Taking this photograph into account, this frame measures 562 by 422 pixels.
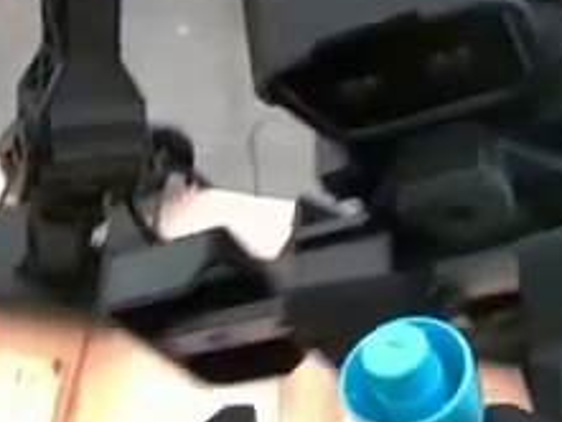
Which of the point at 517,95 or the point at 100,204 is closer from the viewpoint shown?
the point at 517,95

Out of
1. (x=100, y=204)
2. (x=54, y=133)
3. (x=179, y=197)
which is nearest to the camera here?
(x=54, y=133)

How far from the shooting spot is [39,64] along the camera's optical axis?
0.523 meters

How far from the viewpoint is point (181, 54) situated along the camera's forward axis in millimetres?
3130

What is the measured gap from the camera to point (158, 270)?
20.1 centimetres

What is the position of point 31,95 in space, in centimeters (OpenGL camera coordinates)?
(-15.4, 7.0, -52.4)

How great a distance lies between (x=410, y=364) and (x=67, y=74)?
1.462 ft

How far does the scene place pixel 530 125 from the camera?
0.177 meters

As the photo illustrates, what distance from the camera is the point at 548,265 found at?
0.522ft

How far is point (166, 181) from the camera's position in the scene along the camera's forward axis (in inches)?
29.29

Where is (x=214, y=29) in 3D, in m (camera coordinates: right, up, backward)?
(-0.263, 0.717, -3.408)

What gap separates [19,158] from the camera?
21.55 inches

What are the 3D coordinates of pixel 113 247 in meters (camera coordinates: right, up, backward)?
(-0.127, -0.029, -0.628)

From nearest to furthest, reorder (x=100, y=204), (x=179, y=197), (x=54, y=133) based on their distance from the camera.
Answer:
(x=54, y=133), (x=100, y=204), (x=179, y=197)

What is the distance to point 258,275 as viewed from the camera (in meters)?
0.203

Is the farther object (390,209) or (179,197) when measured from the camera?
(179,197)

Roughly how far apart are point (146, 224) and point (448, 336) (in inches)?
22.69

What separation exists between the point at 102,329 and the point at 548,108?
0.467 metres

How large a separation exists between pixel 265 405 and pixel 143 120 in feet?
0.677

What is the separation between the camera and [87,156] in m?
0.521

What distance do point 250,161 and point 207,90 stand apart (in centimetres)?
47.1

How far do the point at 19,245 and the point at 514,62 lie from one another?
515 millimetres
